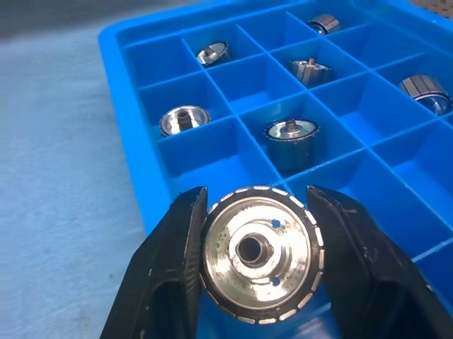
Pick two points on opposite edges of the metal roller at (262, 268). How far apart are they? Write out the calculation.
Real size ≈ 4.3 cm
Edges: (262, 186), (262, 323)
Size in the image = 323 − 186 = 137 px
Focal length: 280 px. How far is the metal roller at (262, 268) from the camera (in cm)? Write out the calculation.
Distance = focal length × real size / size in the image = 280 × 4.3 / 137 = 8.8 cm
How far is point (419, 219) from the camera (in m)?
0.13
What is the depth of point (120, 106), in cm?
16.0
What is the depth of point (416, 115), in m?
0.17
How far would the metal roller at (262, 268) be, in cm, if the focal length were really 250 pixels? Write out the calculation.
Distance = focal length × real size / size in the image = 250 × 4.3 / 137 = 7.8 cm
